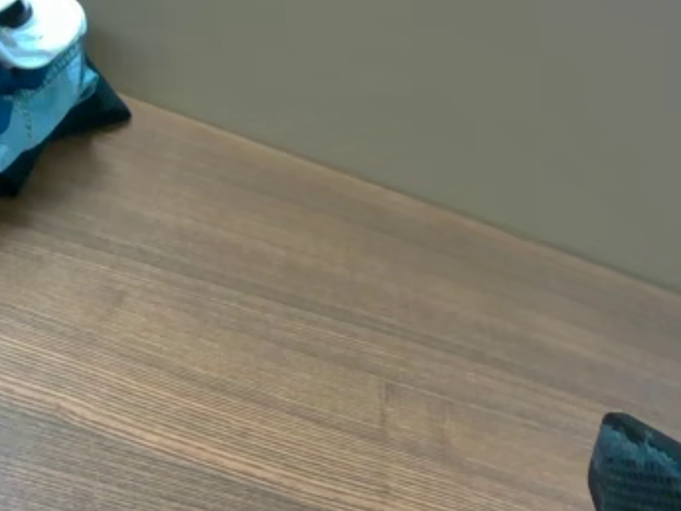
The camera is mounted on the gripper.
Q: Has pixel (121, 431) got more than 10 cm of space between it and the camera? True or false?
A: true
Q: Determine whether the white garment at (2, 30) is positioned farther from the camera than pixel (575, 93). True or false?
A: false
